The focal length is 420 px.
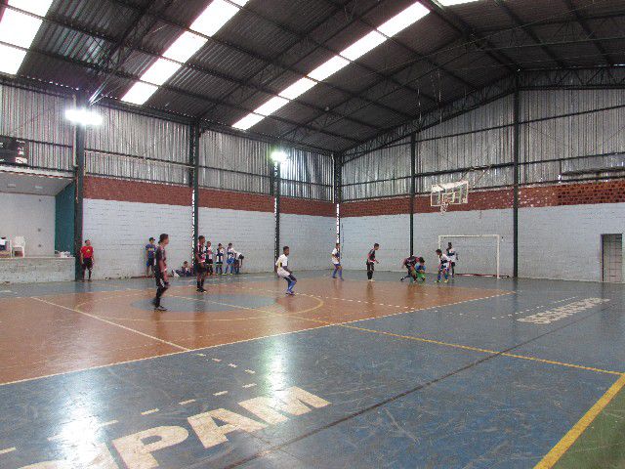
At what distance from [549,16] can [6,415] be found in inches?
890

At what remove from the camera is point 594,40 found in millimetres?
18469

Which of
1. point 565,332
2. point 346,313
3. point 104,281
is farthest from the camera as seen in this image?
point 104,281

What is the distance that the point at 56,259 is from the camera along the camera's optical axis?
2139 centimetres

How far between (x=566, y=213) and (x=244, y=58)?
66.1ft

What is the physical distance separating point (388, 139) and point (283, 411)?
99.2 ft

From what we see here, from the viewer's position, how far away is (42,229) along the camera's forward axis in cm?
2356

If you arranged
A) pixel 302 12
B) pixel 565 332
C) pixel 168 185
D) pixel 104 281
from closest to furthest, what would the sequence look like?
pixel 565 332, pixel 302 12, pixel 104 281, pixel 168 185

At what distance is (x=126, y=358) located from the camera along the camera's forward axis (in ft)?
22.9

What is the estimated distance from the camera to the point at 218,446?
393 centimetres

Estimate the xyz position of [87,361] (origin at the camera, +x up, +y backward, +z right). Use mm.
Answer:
(-2048, -6793, -3646)

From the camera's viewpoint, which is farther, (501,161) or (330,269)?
(330,269)

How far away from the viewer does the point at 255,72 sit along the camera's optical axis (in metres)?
22.3

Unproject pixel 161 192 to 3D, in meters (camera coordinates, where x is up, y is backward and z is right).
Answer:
(2.52, -25.52, -9.18)

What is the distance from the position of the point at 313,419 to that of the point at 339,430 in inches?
14.9

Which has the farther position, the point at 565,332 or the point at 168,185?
the point at 168,185

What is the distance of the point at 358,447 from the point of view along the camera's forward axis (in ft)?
12.9

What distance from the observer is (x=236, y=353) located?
7.32 meters

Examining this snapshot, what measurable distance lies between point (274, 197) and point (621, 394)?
27338 millimetres

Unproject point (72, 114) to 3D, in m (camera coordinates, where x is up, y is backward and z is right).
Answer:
(5.91, -20.72, -11.84)

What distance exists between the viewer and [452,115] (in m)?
29.5

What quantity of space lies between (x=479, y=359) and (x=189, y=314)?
7592 mm
